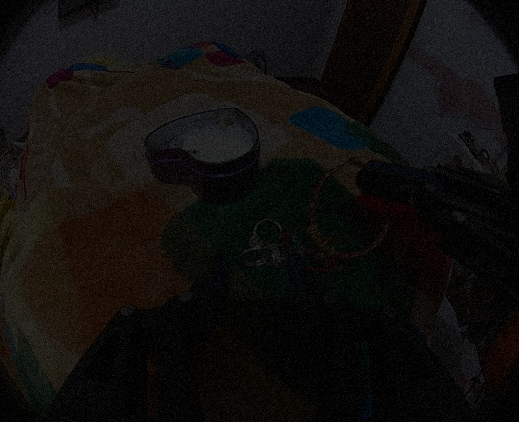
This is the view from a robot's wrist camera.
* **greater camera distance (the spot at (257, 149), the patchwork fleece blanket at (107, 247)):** the spot at (257, 149)
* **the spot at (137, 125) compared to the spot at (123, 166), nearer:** the spot at (123, 166)
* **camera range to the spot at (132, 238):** 11.4 cm
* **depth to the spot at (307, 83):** 187.7 cm
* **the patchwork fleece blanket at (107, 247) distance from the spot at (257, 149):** 12.6 cm
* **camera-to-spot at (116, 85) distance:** 21.1 cm
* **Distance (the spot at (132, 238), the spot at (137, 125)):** 16.6 cm
